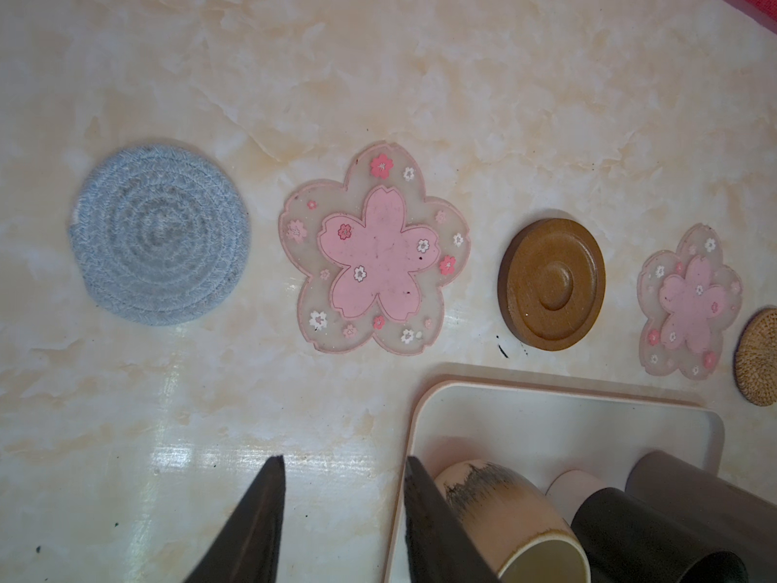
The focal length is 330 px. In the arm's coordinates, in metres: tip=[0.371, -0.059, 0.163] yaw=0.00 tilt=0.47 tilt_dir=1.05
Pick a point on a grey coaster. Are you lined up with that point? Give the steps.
Grey coaster: at (160, 225)
Where the gripper would land: (290, 347)
Error right in the image ~ -0.082 m
Error up in the image ~ 0.080 m
Image right, in the arm's axes = (cos(yaw), sin(yaw)) = (cos(0.00), sin(0.00)) = (1.000, 0.000)
Image up, in the arm's axes = (-sin(yaw), cos(yaw)) = (0.000, 1.000)
Move = error right * image right + error up * image up = -0.082 * (1.000, 0.000) + 0.080 * (0.000, 1.000) = (-0.082, 0.080) m
Goal = tip + move = (0.371, -0.059) + (-0.082, 0.080) = (0.289, 0.021) m
Distance to move = sqrt((-0.082)**2 + 0.080**2) = 0.115 m
Lined up (within 0.02 m)? 0.115 >= 0.02, so no
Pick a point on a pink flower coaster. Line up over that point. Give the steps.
Pink flower coaster: at (377, 244)
Where the gripper would land: (290, 347)
Error right in the image ~ 0.067 m
Error up in the image ~ 0.071 m
Image right, in the arm's axes = (cos(yaw), sin(yaw)) = (cos(0.00), sin(0.00)) = (1.000, 0.000)
Image up, in the arm's axes = (-sin(yaw), cos(yaw)) = (0.000, 1.000)
Move = error right * image right + error up * image up = 0.067 * (1.000, 0.000) + 0.071 * (0.000, 1.000) = (0.067, 0.071) m
Goal = tip + move = (0.371, -0.059) + (0.067, 0.071) = (0.438, 0.012) m
Distance to move = sqrt(0.067**2 + 0.071**2) = 0.098 m
Lined up already (within 0.02 m)? 0.098 >= 0.02, so no
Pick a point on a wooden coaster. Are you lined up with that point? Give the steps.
Wooden coaster: at (552, 270)
Where the gripper would land: (290, 347)
Error right in the image ~ 0.229 m
Error up in the image ~ 0.051 m
Image right, in the arm's axes = (cos(yaw), sin(yaw)) = (cos(0.00), sin(0.00)) = (1.000, 0.000)
Image up, in the arm's axes = (-sin(yaw), cos(yaw)) = (0.000, 1.000)
Move = error right * image right + error up * image up = 0.229 * (1.000, 0.000) + 0.051 * (0.000, 1.000) = (0.229, 0.051) m
Goal = tip + move = (0.371, -0.059) + (0.229, 0.051) = (0.600, -0.008) m
Distance to move = sqrt(0.229**2 + 0.051**2) = 0.235 m
Lined up (within 0.02 m)? 0.235 >= 0.02, so no
